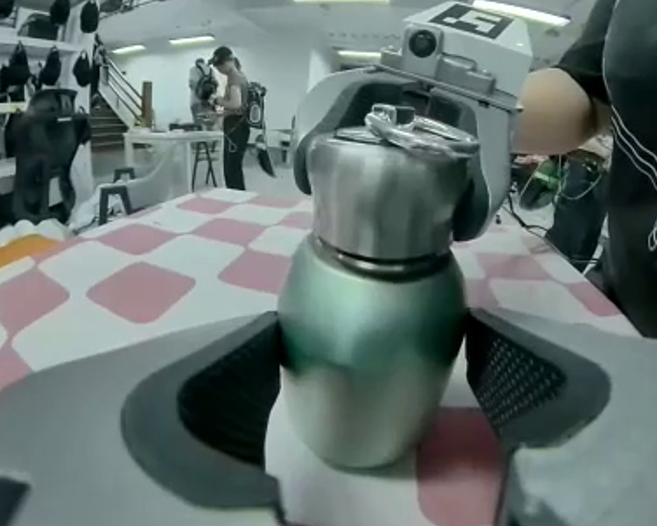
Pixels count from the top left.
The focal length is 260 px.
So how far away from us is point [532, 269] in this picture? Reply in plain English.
10.3 in or so.

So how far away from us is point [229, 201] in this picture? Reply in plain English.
16.7 in or so.

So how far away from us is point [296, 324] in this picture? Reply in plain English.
3.3 in or so.

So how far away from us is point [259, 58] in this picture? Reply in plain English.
150.6 in or so.

